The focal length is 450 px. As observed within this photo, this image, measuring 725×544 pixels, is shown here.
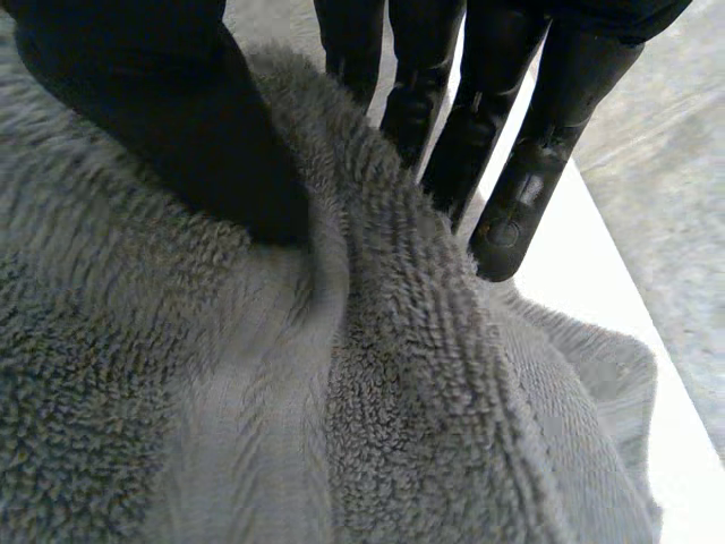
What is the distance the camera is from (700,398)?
0.43 metres

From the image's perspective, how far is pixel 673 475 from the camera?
346 mm

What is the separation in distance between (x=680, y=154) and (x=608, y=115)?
9.1 cm

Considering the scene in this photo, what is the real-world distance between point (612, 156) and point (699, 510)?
355mm

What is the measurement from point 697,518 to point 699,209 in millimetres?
284

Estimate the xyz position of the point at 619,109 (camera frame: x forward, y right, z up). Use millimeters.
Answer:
(503, 297, 181)

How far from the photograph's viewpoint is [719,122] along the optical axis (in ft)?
1.43

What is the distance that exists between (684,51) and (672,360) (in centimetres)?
32.2

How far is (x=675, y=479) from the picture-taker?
34.6 centimetres

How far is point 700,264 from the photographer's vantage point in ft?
1.44

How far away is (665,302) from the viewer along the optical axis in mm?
458

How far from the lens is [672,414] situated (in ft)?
1.29

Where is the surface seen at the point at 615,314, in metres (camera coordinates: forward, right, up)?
(0.402, 0.233, -0.042)

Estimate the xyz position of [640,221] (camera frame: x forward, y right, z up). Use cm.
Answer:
(48.0, 30.6, 5.1)

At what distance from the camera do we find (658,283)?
46.4cm

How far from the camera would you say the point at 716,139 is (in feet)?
1.44
